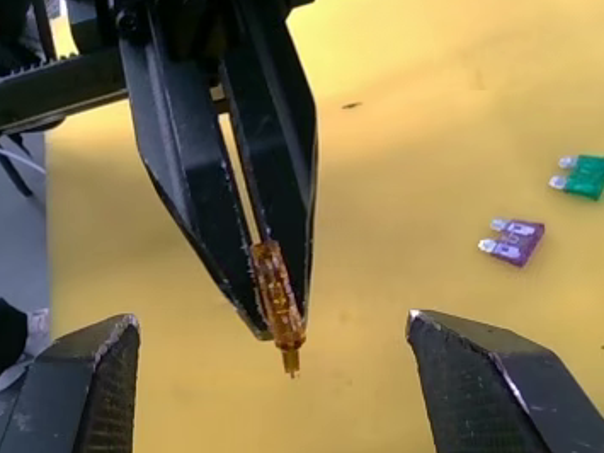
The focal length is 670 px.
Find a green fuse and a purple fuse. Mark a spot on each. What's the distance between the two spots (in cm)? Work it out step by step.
Green fuse: at (586, 176), depth ~ 24.8 cm
Purple fuse: at (516, 240), depth ~ 24.4 cm
Gap across the image ~ 3.7 cm
Depth gap = 24.8 - 24.4 = 0.4 cm
Straight-line distance = sqrt(gap across the image**2 + depth gap**2) = sqrt(3.7**2 + 0.4**2) = 3.7 cm
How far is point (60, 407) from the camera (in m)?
0.069
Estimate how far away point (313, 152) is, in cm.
11.9
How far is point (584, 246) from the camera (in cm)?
23.7
